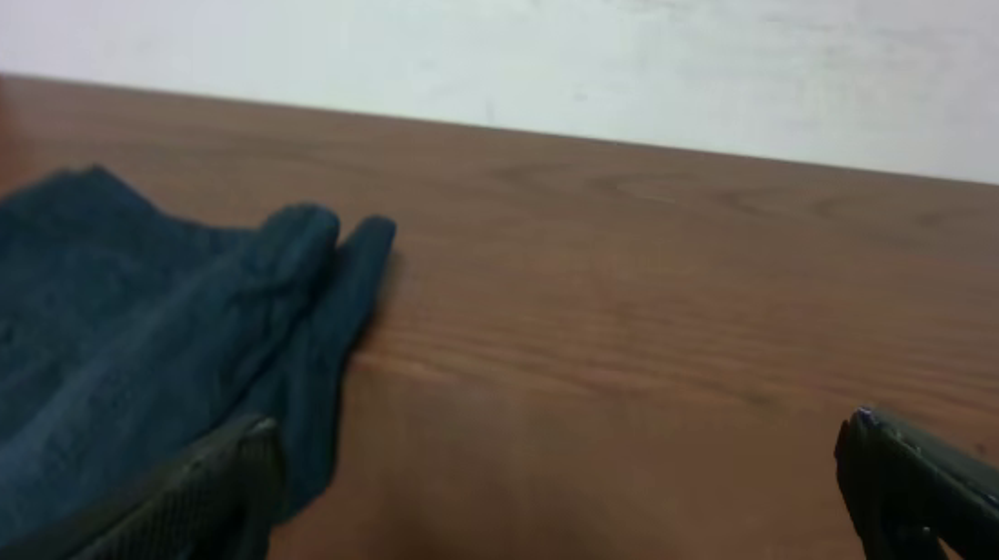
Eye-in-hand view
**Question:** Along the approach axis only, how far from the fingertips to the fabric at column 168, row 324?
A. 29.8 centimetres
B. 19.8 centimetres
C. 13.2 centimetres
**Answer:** C.

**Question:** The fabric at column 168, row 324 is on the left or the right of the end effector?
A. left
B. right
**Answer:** A.

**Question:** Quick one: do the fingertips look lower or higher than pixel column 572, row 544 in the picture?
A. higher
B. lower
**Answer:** A.

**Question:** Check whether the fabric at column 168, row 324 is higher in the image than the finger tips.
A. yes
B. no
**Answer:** A.

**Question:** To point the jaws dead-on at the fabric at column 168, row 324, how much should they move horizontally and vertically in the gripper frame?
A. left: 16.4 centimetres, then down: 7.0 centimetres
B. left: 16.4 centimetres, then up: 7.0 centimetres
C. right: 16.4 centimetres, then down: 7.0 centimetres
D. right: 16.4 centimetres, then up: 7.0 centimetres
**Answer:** A.

